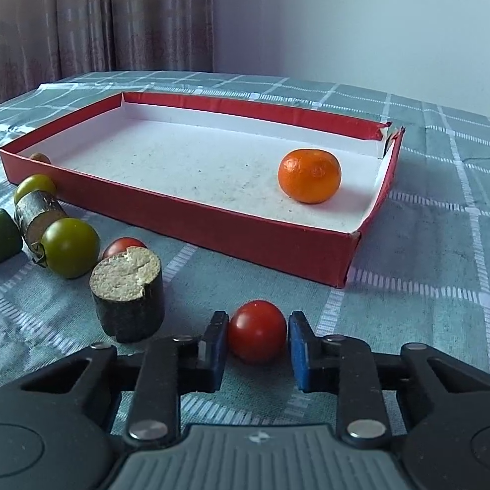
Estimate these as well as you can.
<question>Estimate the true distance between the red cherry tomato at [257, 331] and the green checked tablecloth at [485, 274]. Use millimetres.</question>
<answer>roughly 159 millimetres</answer>
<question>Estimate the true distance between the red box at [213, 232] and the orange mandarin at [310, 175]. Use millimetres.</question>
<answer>roughly 83 millimetres</answer>
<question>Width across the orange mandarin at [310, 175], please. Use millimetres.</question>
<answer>roughly 45 millimetres</answer>
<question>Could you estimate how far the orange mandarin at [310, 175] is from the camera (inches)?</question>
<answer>roughly 9.9 inches</answer>
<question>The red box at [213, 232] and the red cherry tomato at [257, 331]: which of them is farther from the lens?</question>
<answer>the red box</answer>
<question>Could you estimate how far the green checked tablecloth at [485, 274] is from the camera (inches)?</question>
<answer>roughly 8.0 inches</answer>
